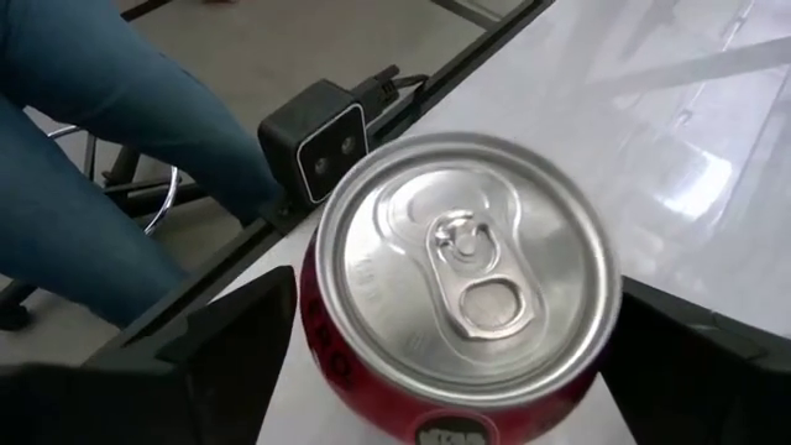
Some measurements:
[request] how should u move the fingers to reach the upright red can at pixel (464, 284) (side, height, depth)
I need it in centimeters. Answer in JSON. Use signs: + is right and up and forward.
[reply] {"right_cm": 0.3, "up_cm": 1.6, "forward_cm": -2.7}
